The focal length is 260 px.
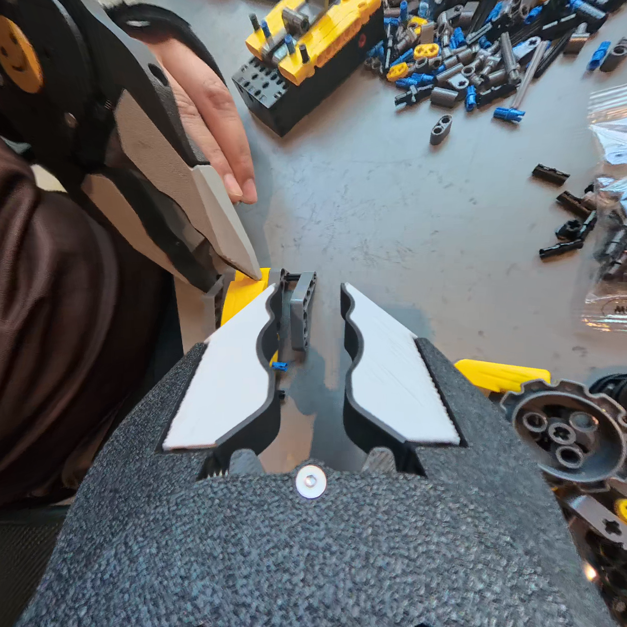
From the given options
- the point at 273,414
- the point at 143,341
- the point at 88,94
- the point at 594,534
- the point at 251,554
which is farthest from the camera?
the point at 143,341

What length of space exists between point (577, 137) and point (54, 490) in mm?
560

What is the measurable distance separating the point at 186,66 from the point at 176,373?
0.166m

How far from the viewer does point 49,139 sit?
140 millimetres

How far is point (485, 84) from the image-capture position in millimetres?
162

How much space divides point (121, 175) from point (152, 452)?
0.160 metres

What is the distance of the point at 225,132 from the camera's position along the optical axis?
0.493 ft

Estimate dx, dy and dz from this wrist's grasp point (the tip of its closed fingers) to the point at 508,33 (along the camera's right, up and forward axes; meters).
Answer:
(0.123, 0.163, 0.013)

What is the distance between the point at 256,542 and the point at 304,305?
0.115m

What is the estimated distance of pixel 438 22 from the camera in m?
0.179

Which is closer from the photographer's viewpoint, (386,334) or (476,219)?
(386,334)

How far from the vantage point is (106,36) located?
0.357 feet

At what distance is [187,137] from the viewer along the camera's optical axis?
0.421 feet

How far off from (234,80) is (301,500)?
0.273 metres

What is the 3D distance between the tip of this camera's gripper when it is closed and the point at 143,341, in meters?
0.246

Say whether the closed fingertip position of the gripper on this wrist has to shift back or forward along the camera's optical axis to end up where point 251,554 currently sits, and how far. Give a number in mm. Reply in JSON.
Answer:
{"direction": "back", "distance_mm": 110}

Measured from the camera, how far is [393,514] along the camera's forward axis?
4.7 cm

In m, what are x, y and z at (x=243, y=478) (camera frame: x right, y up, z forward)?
(-0.014, -0.033, 0.052)

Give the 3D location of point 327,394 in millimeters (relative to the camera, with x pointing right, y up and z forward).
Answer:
(8, -46, 148)

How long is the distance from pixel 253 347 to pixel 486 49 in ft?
0.765

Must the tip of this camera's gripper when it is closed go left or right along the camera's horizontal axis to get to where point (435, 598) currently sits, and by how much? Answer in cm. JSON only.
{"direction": "right", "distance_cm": 1.8}

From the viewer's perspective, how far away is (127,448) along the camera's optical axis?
0.200 feet

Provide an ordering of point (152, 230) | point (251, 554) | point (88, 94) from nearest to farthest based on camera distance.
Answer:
point (251, 554) → point (88, 94) → point (152, 230)

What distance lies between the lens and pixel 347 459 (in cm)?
13.7

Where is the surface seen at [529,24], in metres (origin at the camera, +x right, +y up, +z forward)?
(0.133, 0.178, 0.162)

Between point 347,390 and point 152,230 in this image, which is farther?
point 152,230

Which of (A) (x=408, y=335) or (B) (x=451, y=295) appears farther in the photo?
(B) (x=451, y=295)
